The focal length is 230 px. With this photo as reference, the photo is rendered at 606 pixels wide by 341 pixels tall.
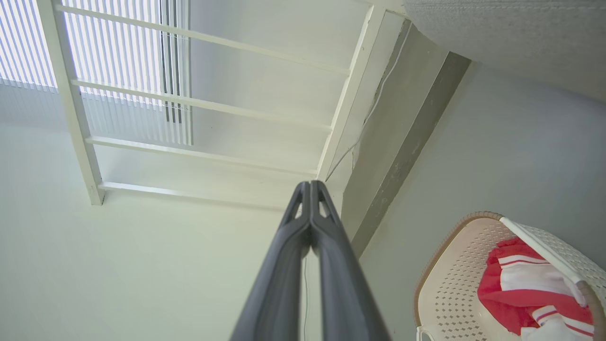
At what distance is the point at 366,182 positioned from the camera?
89.3cm

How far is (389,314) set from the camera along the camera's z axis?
744 millimetres

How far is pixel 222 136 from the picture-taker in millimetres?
1017

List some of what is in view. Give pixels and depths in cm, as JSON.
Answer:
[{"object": "basket", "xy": [454, 279], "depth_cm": 44.7}]

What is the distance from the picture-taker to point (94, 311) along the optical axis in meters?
0.791

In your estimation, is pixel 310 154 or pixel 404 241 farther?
pixel 310 154

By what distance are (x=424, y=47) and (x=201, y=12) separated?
710 mm

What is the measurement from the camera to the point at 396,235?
0.774 m

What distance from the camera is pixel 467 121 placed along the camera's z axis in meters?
0.570

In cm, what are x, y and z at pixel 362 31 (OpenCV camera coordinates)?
(17.4, -39.8, 66.2)

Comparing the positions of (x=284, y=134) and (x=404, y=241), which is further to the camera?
(x=284, y=134)

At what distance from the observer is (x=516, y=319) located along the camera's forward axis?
33.8 centimetres

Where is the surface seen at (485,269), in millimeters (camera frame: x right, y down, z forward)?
(355, 194, 438)

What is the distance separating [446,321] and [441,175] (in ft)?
1.155

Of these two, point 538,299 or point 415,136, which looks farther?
point 415,136

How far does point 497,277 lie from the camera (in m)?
0.373

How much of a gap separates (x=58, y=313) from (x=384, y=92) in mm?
1420

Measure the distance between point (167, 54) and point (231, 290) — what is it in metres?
0.888
